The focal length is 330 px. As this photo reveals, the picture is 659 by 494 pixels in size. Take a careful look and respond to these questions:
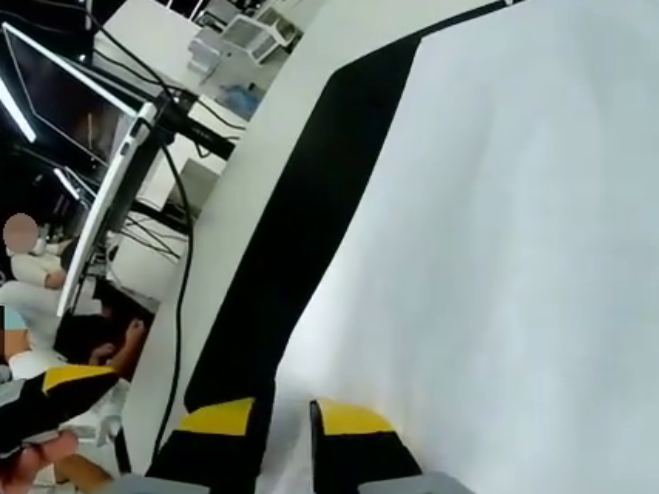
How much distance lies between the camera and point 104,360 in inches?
47.64

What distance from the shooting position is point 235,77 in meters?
3.253

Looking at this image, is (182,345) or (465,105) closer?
(465,105)

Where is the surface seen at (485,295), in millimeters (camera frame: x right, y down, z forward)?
(49, 14, 93)

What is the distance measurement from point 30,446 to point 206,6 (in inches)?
216.24

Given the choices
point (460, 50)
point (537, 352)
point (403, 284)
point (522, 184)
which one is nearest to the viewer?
point (537, 352)

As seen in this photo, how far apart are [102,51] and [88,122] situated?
440.3 centimetres

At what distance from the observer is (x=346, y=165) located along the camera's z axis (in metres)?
0.192

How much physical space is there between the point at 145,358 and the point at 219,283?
0.574ft

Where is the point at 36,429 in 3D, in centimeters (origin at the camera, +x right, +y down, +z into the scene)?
(-17.0, 11.0, 11.0)

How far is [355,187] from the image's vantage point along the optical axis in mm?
175

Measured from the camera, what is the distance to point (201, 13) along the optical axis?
370.2 centimetres

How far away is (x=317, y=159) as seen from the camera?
22.3 cm

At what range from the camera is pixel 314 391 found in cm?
12.6

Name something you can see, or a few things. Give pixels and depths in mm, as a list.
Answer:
- sheet (513,240): 94 mm

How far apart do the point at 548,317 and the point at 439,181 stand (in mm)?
74

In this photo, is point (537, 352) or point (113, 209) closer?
point (537, 352)

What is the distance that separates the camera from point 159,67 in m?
3.184
